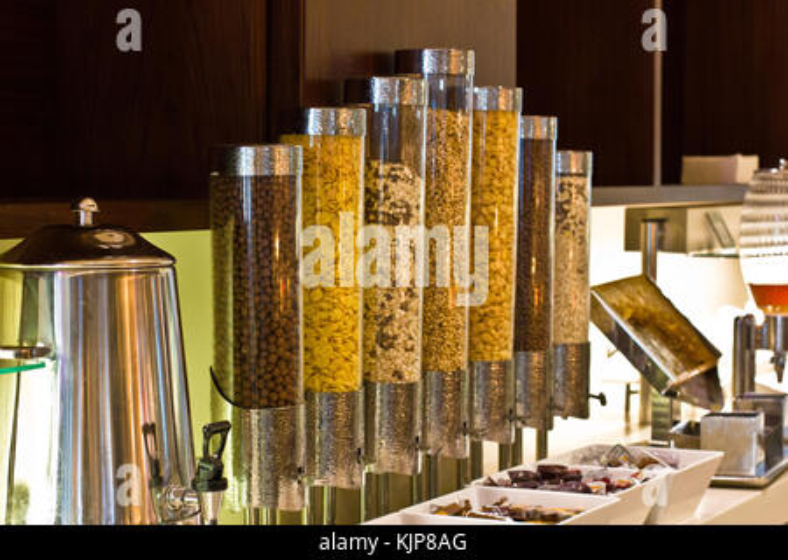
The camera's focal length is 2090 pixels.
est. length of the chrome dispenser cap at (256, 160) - 0.4 ft
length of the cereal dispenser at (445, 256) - 2.2 ft
